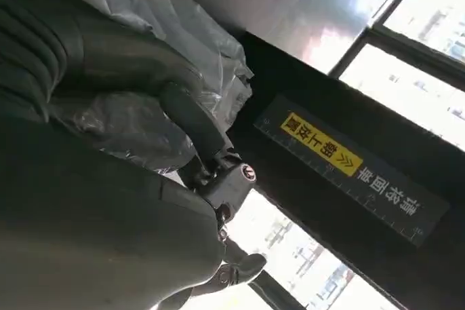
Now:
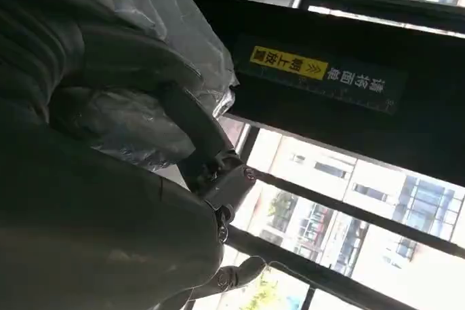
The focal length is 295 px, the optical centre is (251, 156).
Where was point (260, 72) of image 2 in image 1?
[288, 143]
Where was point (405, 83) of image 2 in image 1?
[442, 215]
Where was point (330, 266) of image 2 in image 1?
[307, 304]
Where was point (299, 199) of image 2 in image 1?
[293, 227]
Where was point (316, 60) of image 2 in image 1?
[351, 153]
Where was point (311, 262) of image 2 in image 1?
[287, 293]
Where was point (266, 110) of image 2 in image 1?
[282, 186]
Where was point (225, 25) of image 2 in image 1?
[267, 79]
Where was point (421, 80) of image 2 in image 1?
[461, 219]
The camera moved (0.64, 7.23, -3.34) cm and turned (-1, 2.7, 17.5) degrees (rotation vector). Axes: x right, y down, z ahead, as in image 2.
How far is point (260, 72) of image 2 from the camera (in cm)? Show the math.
Match in image 1: (288, 143)
Lens distortion: small
Corrected for the turn = (288, 143) rotated by (1, -2.7, -17.5) degrees = (268, 130)
Shift in y = 130 - 72 = 58 px
Pixels from centre = 130 - 156 = -26 px
Depth = (focal length × move down - pixels from centre × move ahead) / shift = (295 × 7.23 - (-26) × (-3.34)) / 58 = (2132.85 - 86.84) / 58 = 2046.01 / 58 = 35.3 cm
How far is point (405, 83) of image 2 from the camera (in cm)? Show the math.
Match in image 1: (442, 215)
Lens distortion: small
Corrected for the turn = (442, 215) rotated by (1, -2.7, -17.5) degrees = (430, 152)
Shift in y = 152 - 83 = 69 px
Pixels from centre = 152 - 156 = -4 px
Depth = (focal length × move down - pixels from centre × move ahead) / shift = (295 × 7.23 - (-4) × (-3.34)) / 69 = (2132.85 - 13.36) / 69 = 2119.49 / 69 = 30.7 cm
